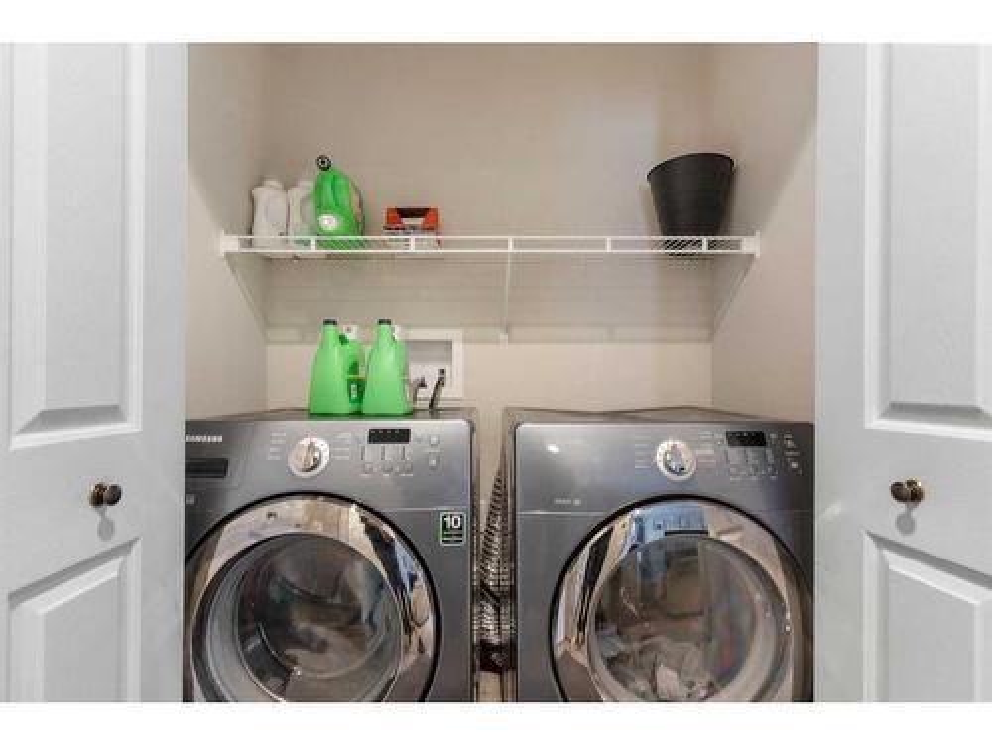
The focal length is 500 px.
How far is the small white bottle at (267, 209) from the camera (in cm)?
197.3
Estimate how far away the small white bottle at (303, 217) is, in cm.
200.6
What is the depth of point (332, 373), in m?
1.615
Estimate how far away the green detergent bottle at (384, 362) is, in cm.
158.7
